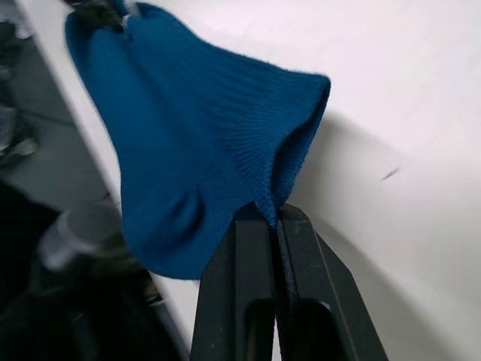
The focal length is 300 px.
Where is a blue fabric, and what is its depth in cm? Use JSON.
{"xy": [211, 125], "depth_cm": 13.0}
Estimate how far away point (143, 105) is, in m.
0.166
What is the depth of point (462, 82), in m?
0.111
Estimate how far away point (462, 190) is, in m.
0.099
